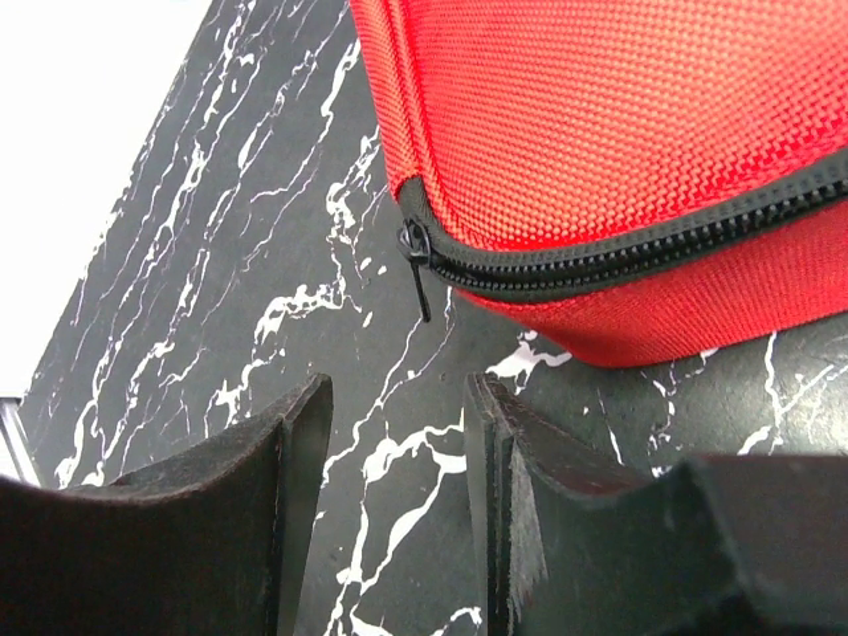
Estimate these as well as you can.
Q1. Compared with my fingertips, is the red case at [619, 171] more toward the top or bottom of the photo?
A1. top

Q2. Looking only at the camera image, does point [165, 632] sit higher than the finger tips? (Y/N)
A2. N

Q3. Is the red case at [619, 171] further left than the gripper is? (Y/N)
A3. N

